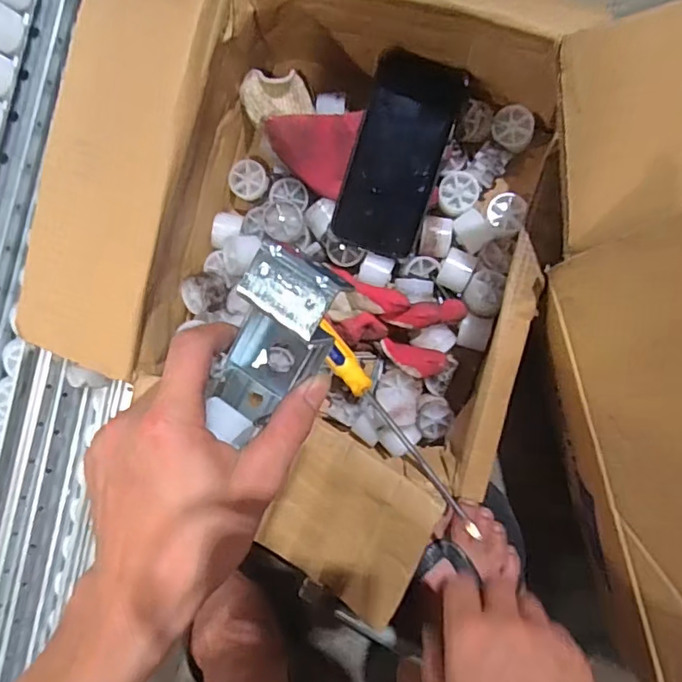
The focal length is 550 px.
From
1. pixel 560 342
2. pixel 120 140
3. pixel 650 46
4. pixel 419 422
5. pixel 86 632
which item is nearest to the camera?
pixel 86 632

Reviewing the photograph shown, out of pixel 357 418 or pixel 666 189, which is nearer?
pixel 666 189

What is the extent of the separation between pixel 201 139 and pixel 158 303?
139 mm

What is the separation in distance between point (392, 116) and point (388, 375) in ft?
0.727

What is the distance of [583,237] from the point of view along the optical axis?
352 millimetres

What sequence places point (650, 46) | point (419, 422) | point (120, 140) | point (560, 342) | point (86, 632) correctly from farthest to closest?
1. point (419, 422)
2. point (120, 140)
3. point (560, 342)
4. point (650, 46)
5. point (86, 632)

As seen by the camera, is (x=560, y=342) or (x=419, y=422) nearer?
(x=560, y=342)

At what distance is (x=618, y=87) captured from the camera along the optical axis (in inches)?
12.48

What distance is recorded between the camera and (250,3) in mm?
425

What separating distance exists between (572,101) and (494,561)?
1.179ft

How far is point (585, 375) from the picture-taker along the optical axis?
0.355 meters

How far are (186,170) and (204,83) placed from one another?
0.213 feet

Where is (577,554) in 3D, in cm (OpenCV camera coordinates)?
(20.5, 18.6, 47.7)

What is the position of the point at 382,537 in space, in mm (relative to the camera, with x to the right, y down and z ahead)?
(31, 148, 413)

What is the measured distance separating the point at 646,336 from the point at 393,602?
267mm

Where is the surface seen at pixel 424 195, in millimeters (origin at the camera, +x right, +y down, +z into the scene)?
(72, -126, 473)

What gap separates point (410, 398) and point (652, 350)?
0.193 metres

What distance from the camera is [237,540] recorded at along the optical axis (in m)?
0.253

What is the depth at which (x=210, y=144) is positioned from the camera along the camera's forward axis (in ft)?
1.539

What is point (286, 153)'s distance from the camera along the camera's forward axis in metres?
0.469

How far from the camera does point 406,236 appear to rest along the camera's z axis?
1.574 feet

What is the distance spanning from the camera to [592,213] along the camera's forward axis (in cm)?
34.6
